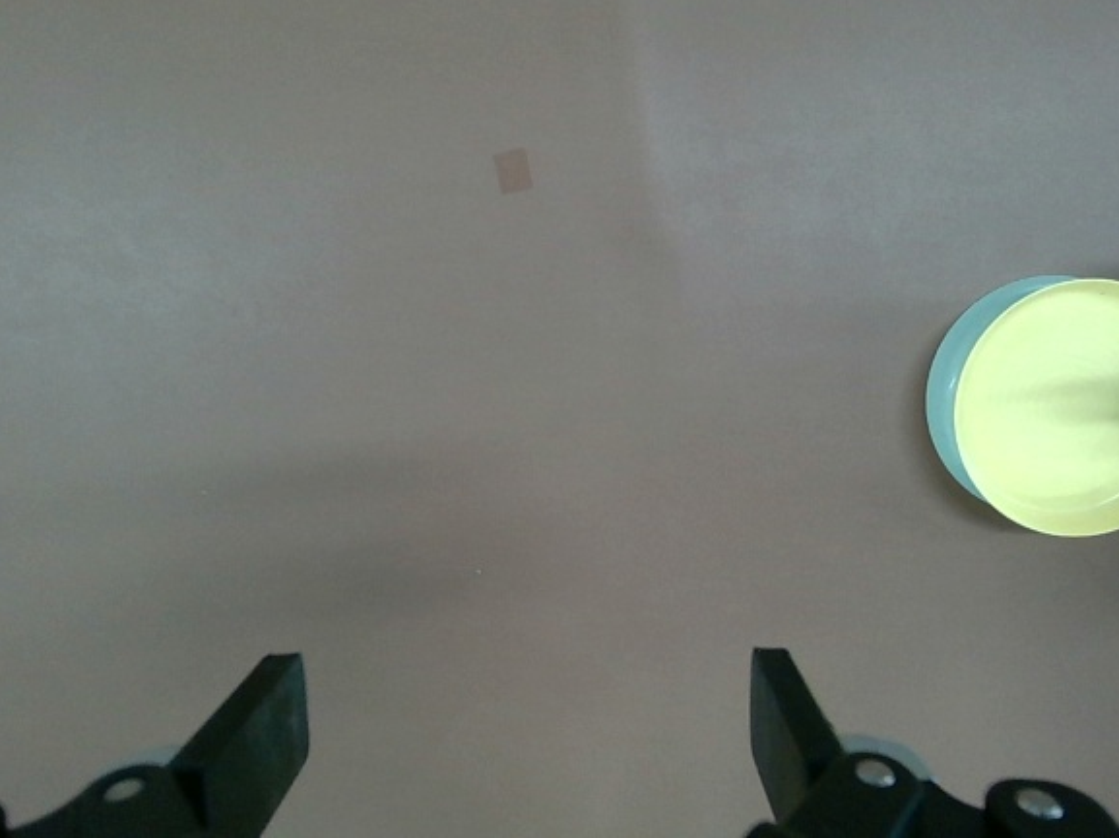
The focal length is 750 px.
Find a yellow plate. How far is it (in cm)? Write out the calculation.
Position in the image: (1073, 396)
Edge pixels: (1073, 282), (1073, 534)
Size in pixels = 534 - 282 = 252 px
Actual size ≈ 18.4 cm
Distance from the camera = focal length * actual size / size in pixels = 750 * 18.4 / 252 = 54.8 cm
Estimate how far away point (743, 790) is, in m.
0.596
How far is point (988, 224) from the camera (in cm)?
54.5
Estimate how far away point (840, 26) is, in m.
0.531
